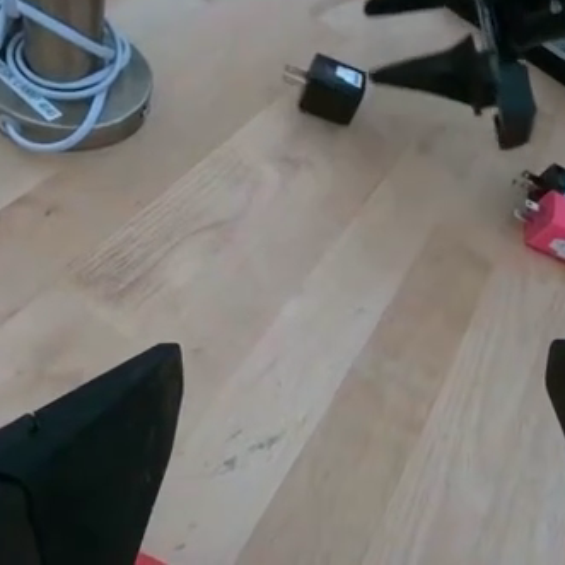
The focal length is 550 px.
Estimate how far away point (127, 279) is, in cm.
27.6
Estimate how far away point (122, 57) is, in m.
0.310
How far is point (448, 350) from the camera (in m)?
0.317
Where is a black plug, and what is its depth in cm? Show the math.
Pixel: (335, 84)
Opposite edges: (311, 113), (333, 61)
Apparent size = sqrt((333 - 311)^2 + (113 - 61)^2) = 56 px
Physical size: about 3.7 cm
Depth = focal length * physical size / apparent size = 550 * 3.7 / 56 = 36.3 cm
